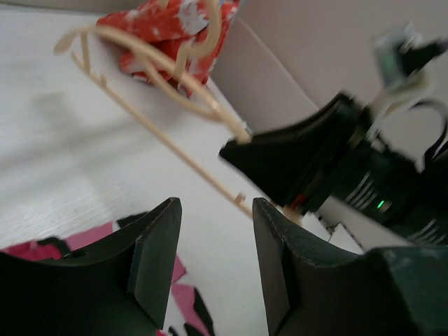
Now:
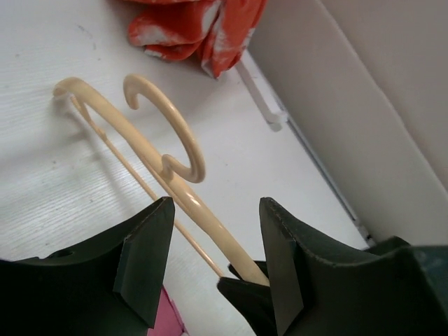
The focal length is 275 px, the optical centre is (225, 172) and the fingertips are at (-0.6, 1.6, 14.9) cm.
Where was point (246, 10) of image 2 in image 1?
[211, 44]
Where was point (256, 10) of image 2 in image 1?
[218, 45]
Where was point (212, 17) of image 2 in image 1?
[187, 50]
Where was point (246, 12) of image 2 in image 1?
[211, 46]
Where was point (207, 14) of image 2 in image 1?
[183, 47]
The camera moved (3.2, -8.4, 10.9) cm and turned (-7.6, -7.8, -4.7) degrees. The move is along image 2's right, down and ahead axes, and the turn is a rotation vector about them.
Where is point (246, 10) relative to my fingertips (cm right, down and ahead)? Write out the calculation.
Match in image 1: (211, 44)
Lens distortion: small
Without the rotation = (211, 44) rotated by (7.6, 7.8, 4.7) degrees = (262, -4)
Disparity in x = 262 − 246 = 16 px
Pixels from centre = 262 − 225 = 37 px
Depth = (focal length × move right − pixels from centre × move ahead) / disparity = (275 × 3.2 − 37 × 10.9) / 16 = (880 − 403.3) / 16 = 476.7 / 16 = 29.8 cm
Right of the camera ≈ 2.3 cm
Down from the camera ≈ -17.8 cm
Offset = (right, down, depth) − fingertips = (2.3, -17.8, 29.8) − (-0.6, 1.6, 14.9) = (2.9, -19.4, 14.9) cm
Between the fingers? no
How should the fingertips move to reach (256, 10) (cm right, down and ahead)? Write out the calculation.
Match in image 1: (218, 45)
Lens distortion: small, but the shift is too small to rely on once the turn is undone
Depth by eye ≈ 30.5 cm
Right of the camera = (x − centre x) × depth / focal length = (256 − 225) × 30.5 / 275 = 3.4 cm
Down from the camera = (y − centre y) × depth / focal length = (10 − 172) × 30.5 / 275 = -18.0 cm
Offset = (right, down, depth) − fingertips = (3.4, -18.0, 30.5) − (-0.6, 1.6, 14.9) = (4.0, -19.6, 15.6) cm
Between the fingers? no
